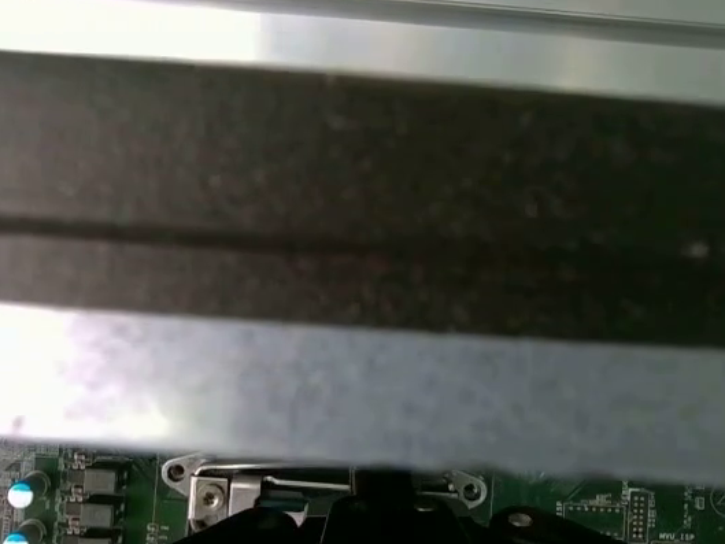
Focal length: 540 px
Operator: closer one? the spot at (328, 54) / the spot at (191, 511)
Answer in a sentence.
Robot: The spot at (191, 511) sits closer.
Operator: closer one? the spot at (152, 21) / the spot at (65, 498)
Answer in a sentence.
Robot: The spot at (65, 498) sits closer.
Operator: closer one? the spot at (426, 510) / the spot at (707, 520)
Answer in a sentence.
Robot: The spot at (426, 510) sits closer.
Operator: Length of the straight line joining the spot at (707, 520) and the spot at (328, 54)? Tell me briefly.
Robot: About 207 millimeters apart.
